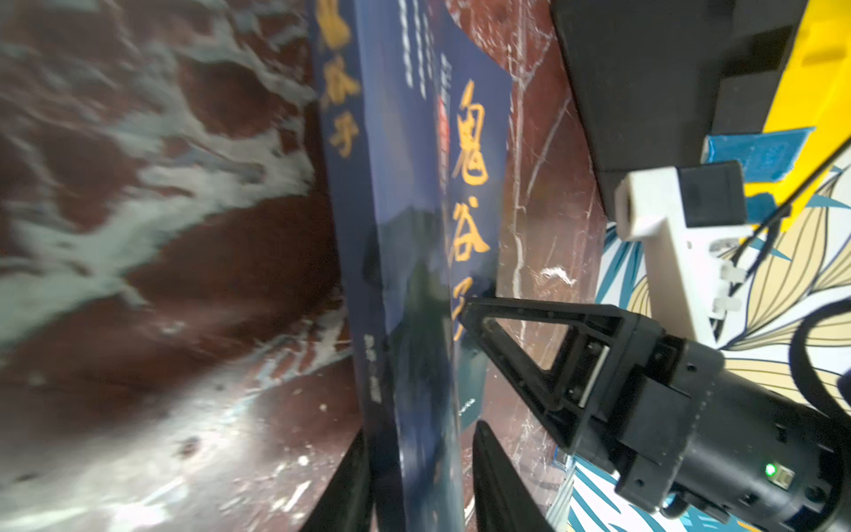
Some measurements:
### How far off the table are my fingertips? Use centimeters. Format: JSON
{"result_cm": 5.4}

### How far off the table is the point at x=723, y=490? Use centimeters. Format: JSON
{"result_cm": 13.3}

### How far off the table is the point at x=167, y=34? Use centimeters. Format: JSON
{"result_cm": 0.0}

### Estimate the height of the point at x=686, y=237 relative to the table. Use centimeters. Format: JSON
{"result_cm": 10.5}

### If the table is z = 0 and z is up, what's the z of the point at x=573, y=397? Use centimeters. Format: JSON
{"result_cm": 7.7}

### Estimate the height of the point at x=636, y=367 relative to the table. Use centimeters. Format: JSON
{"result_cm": 9.8}

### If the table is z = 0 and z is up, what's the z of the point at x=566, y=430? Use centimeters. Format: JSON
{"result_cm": 7.8}

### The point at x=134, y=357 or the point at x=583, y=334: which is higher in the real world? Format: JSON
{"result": "point at x=583, y=334"}

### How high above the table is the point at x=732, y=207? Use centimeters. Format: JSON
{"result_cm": 11.9}

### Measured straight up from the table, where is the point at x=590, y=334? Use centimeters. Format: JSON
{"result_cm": 7.8}

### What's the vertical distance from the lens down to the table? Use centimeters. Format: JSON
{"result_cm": 10.9}

